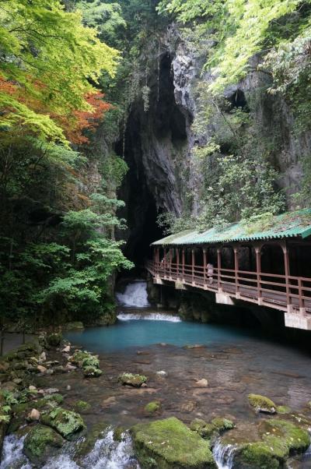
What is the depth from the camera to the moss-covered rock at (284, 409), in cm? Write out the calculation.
Edges: (276, 410), (291, 410)
True span parallel to the image plane ~ 31.8 cm
Span in pixels = 291 - 276 = 15 px
Focal length ~ 310 px
Distance = focal length * true span / span in pixels = 310 * 31.8 / 15 = 657.2 cm
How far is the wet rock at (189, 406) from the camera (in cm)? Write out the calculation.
Edges: (181, 406), (196, 406)
True span parallel to the image plane ~ 34.0 cm
Span in pixels = 196 - 181 = 15 px
Distance = focal length * true span / span in pixels = 310 * 34.0 / 15 = 702.7 cm
